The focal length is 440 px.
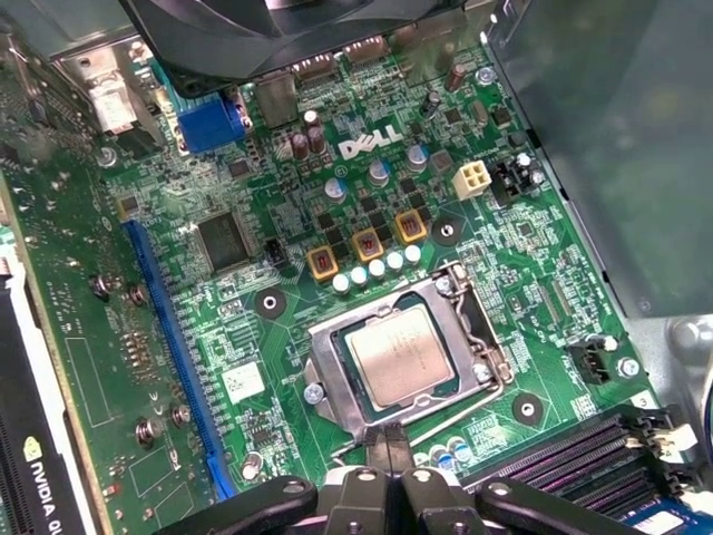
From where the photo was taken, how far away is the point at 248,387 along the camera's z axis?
165 mm

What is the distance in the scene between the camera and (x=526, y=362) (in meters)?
0.172

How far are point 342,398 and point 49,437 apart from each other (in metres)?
0.092

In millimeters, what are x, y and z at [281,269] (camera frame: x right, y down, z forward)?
(-30, -1, 173)

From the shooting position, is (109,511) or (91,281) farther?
(91,281)

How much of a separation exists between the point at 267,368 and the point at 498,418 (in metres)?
0.090

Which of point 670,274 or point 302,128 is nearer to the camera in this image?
point 670,274

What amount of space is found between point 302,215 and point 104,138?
85 millimetres

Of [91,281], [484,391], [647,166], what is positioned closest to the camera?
[91,281]

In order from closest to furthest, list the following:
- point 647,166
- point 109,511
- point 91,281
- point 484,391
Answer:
point 109,511 → point 91,281 → point 647,166 → point 484,391

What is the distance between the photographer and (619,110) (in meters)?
0.147

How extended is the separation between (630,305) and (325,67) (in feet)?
0.527

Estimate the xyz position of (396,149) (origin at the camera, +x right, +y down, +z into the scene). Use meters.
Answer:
(0.016, -0.051, 0.183)

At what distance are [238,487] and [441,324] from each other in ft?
0.312

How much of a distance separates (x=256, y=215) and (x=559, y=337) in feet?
0.425

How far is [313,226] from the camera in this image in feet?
0.578

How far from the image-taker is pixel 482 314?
6.75 inches

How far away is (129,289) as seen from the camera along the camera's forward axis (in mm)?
141

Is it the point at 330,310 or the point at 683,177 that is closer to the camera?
the point at 683,177

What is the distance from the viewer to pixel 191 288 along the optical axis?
17.0cm

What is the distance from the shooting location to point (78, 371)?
0.320 feet

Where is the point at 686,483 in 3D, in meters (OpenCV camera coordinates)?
(0.113, 0.072, 0.150)

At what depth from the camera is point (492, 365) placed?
167 millimetres
